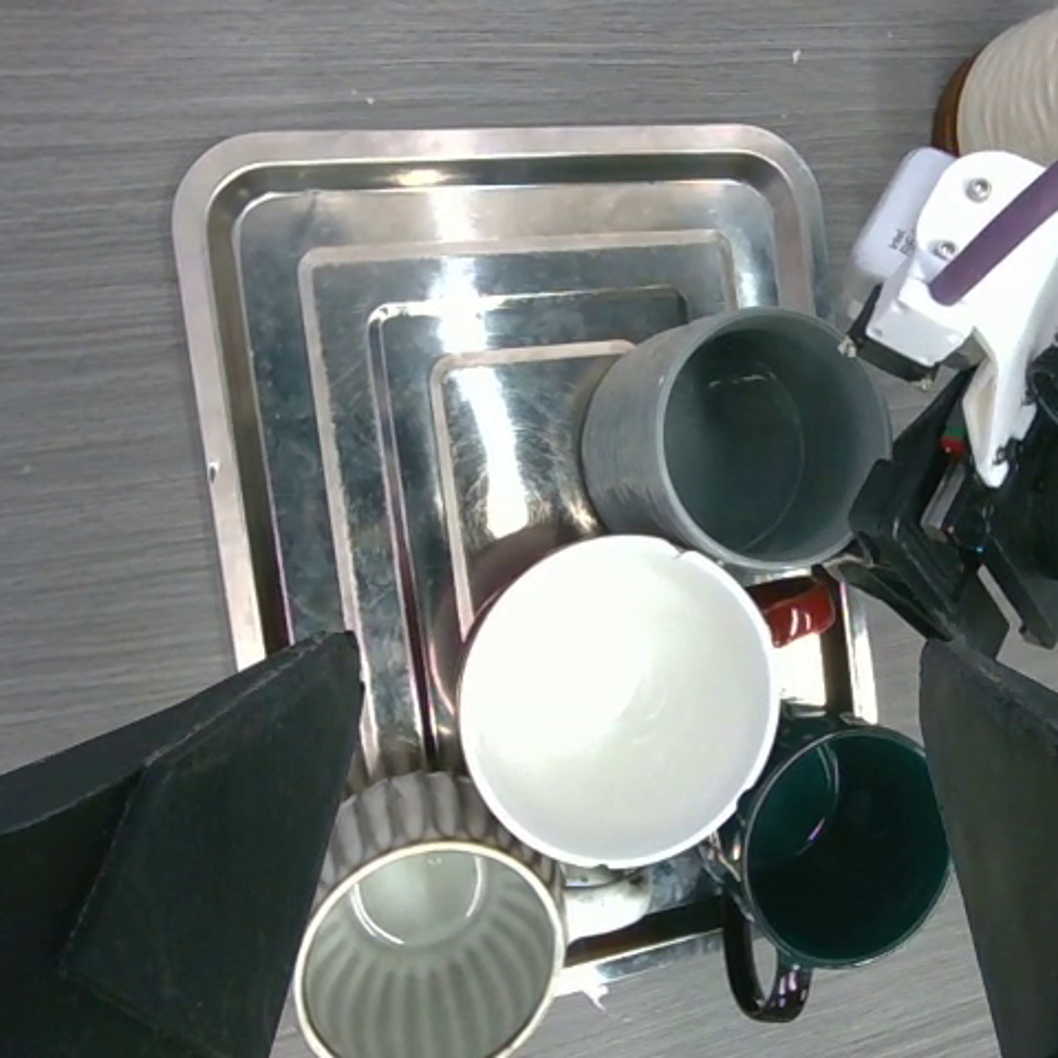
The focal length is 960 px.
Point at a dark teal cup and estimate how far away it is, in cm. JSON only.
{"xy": [829, 854], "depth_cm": 41.0}
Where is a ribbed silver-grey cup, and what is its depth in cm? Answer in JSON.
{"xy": [739, 428], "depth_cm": 38.6}
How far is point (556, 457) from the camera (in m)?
0.394
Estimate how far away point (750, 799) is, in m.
0.331
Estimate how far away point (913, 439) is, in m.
0.272
